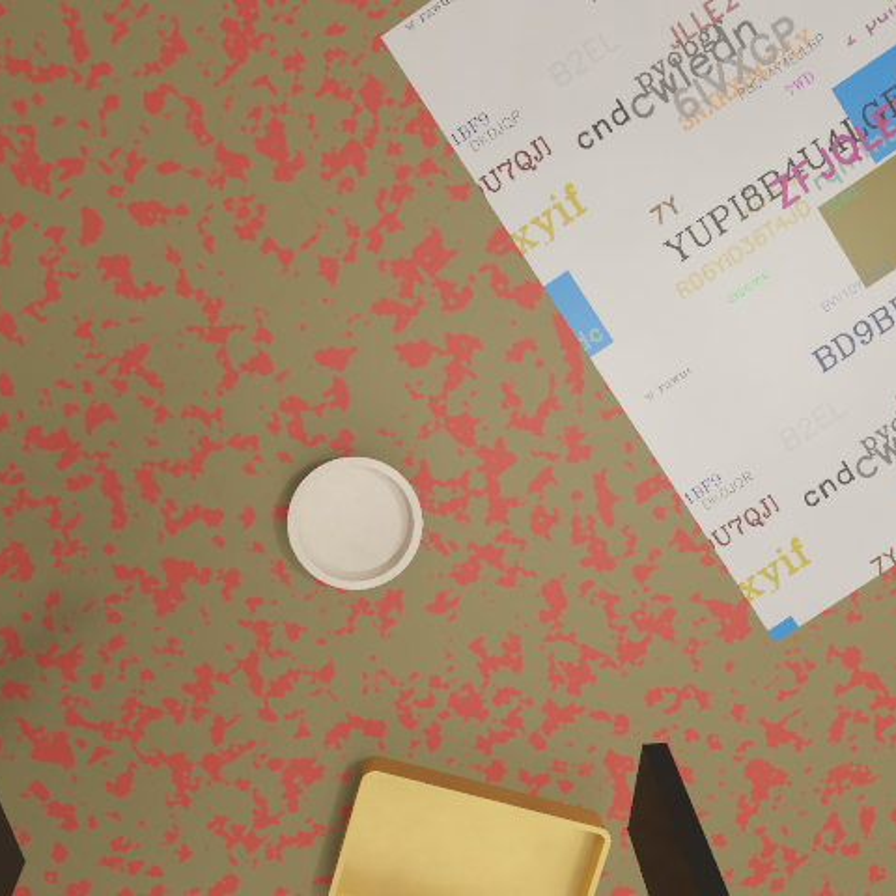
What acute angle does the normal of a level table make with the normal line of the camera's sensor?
7°
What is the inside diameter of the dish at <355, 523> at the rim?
5 centimetres
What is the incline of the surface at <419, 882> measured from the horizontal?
0°
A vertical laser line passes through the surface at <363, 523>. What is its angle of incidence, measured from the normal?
0°
